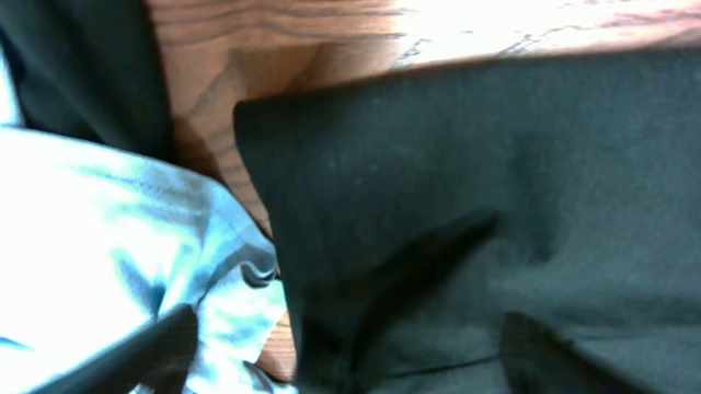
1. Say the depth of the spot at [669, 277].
Depth: 13.6 centimetres.
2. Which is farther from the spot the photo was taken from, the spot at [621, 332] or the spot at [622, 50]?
The spot at [621, 332] is further.
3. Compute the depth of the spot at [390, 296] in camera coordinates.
Depth: 15.5 centimetres.
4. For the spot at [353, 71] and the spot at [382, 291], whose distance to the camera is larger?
I'd go with the spot at [382, 291].
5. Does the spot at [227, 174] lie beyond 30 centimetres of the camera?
nope
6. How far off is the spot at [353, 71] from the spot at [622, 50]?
approx 8.6 centimetres
